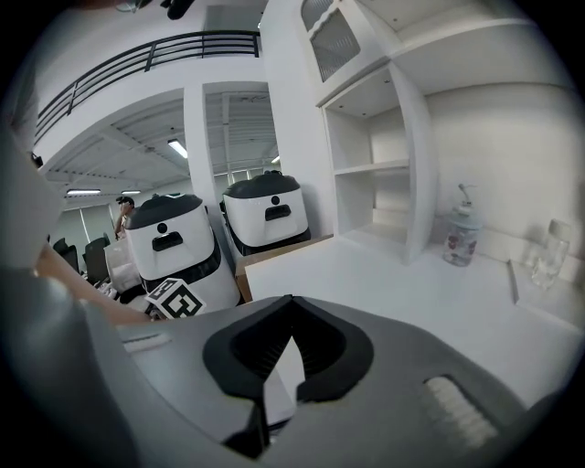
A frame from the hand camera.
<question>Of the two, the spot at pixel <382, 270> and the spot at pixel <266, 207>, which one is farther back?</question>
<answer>The spot at pixel <266, 207></answer>
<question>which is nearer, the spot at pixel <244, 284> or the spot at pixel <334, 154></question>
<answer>The spot at pixel <334, 154></answer>
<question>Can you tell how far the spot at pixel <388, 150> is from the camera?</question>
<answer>Roughly 0.440 m</answer>
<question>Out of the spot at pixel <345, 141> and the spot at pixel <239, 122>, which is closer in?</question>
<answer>The spot at pixel <345, 141></answer>
